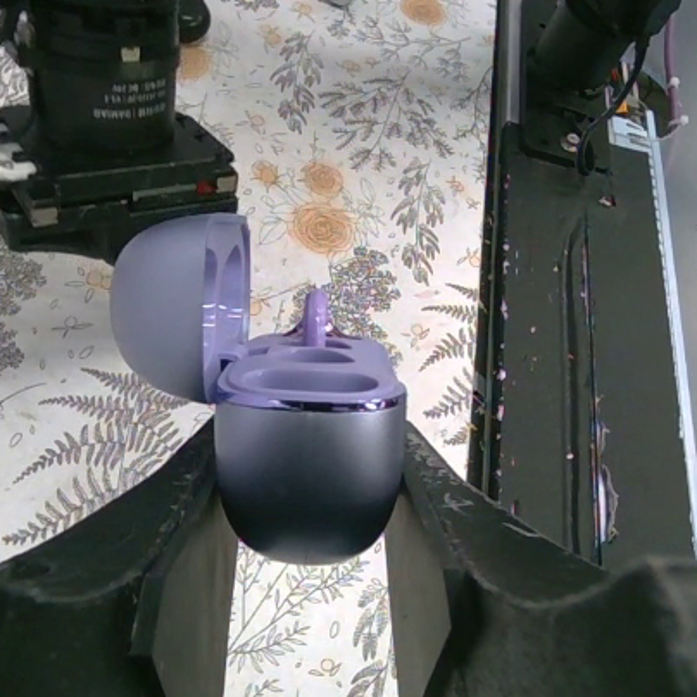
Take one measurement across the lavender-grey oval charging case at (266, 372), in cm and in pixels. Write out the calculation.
Real size: about 5.3 cm
Edges: (170, 221), (374, 540)
Apparent size = sqrt((374 - 170)^2 + (540 - 221)^2) = 379 px
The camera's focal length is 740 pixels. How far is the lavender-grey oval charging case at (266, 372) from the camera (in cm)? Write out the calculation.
Distance = focal length * real size / apparent size = 740 * 5.3 / 379 = 10.3 cm
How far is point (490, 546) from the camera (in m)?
0.08
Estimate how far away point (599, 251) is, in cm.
51.8
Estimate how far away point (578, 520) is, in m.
0.42
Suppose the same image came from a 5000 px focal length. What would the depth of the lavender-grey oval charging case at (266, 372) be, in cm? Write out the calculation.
Distance = focal length * real size / apparent size = 5000 * 5.3 / 379 = 69.9 cm
